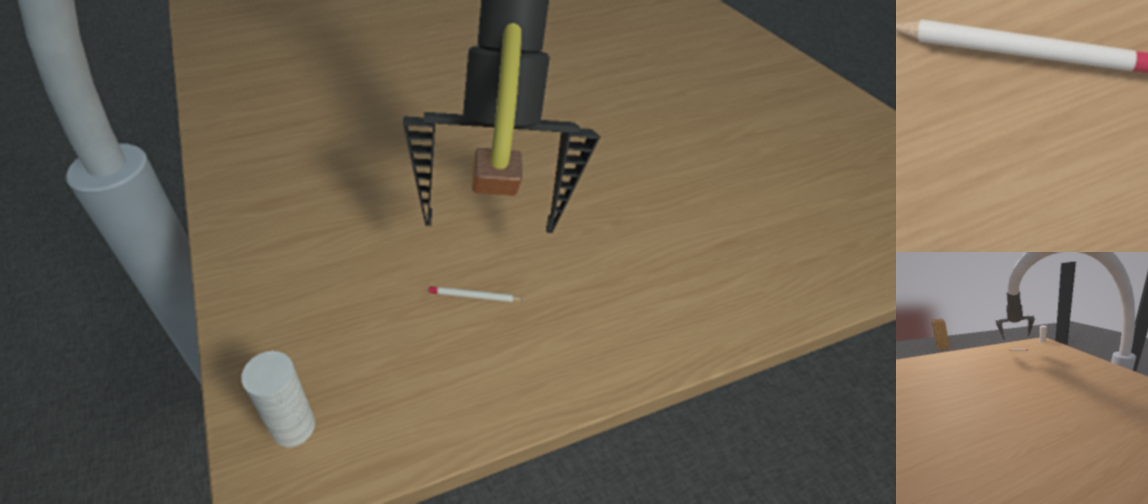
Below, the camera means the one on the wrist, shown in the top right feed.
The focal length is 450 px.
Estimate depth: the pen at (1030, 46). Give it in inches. 5.9 in
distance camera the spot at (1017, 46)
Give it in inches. 5.9 in
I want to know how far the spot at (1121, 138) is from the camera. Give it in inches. 6.6 in
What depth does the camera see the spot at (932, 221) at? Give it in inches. 6.8 in
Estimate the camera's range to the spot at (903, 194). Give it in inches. 6.6 in
